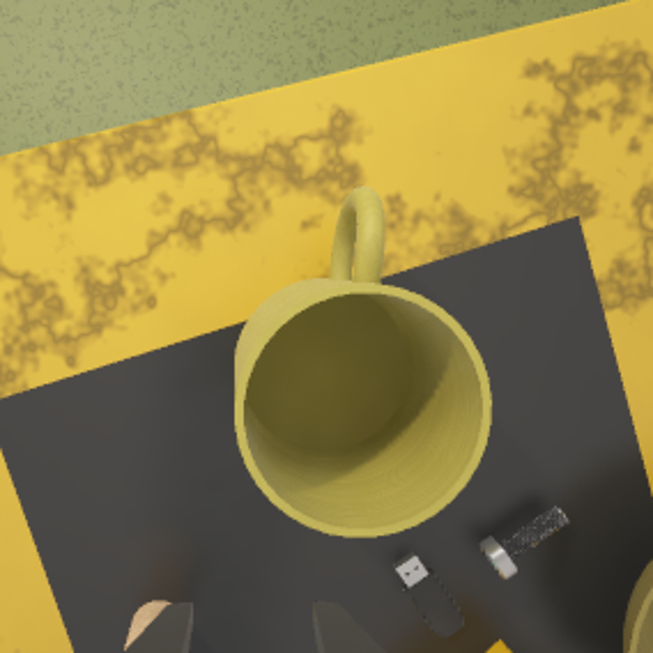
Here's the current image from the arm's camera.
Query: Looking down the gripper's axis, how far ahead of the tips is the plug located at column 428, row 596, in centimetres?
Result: 16 centimetres
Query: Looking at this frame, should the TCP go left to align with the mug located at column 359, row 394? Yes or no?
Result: no
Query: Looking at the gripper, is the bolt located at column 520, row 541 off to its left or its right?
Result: right
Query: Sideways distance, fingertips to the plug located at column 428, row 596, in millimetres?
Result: 87 millimetres to the right
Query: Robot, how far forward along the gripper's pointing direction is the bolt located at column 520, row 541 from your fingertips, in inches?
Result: 6 inches
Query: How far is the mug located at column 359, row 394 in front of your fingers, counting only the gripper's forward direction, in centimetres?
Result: 16 centimetres
